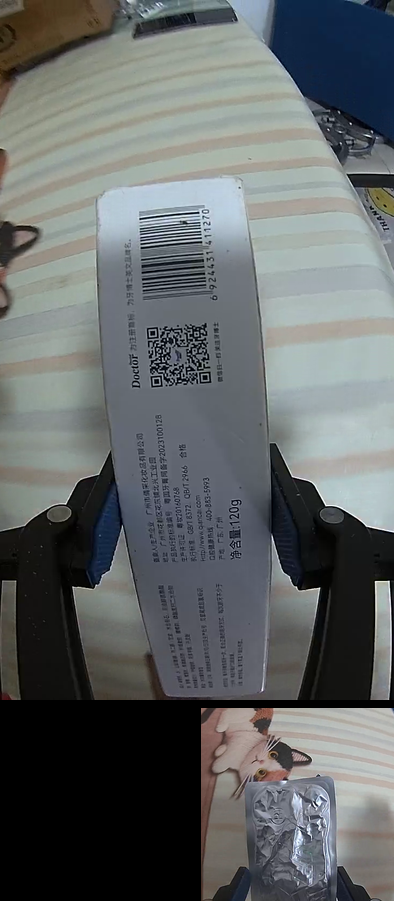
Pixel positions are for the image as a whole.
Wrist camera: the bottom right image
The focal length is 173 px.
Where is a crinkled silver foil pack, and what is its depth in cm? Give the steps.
Position in the image: (293, 850)
Endpoints: (248, 857), (336, 855)
Span in the image = sqrt((336 - 248)^2 + (857 - 855)^2) = 88 px
Real span ≈ 5.4 cm
Depth = focal length * real span / span in the image = 173 * 5.4 / 88 = 10.6 cm
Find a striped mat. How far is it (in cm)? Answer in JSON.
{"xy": [359, 769], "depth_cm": 30.6}
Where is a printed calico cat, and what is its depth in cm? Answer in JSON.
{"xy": [256, 747], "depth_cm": 30.0}
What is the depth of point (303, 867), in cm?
9.7
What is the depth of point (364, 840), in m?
0.273
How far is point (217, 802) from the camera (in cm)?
26.9
